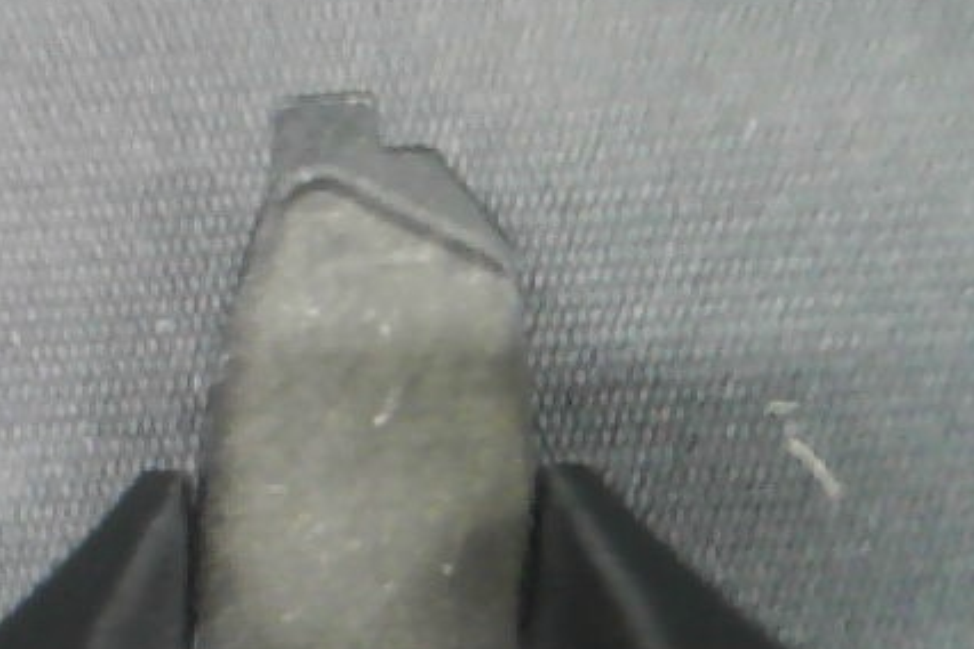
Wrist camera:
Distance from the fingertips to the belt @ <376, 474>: 8 millimetres.
